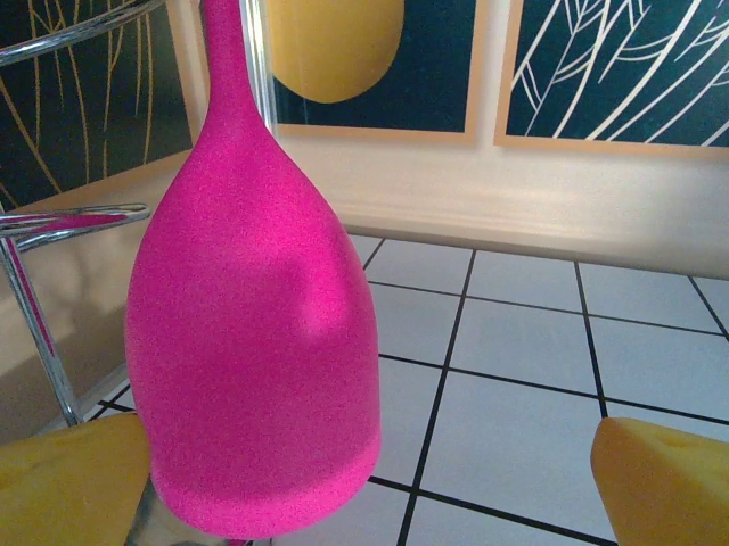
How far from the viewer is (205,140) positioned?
11.1 centimetres

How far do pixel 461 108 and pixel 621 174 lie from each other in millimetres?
167

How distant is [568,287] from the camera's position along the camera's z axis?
1.333ft

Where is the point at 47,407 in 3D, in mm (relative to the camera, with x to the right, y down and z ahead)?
(-211, 89, 299)

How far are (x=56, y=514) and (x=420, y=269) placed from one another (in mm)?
390

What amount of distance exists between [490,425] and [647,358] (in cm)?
14.0

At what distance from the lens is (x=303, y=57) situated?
480mm

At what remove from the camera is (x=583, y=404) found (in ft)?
0.918

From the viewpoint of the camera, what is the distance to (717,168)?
0.404 meters

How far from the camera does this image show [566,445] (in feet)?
0.829

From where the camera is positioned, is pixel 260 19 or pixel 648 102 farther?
pixel 260 19

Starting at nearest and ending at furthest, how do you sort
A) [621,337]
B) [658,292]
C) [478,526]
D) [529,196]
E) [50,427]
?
[478,526]
[50,427]
[621,337]
[658,292]
[529,196]

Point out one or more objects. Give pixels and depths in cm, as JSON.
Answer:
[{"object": "pink goblet", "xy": [251, 342], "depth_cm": 11.1}]

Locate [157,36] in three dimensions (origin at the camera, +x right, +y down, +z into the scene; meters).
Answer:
(-0.176, -0.205, 0.383)

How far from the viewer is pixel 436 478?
0.235m

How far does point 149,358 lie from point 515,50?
431 millimetres

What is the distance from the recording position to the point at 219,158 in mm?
110

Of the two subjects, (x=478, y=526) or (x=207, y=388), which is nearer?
(x=207, y=388)
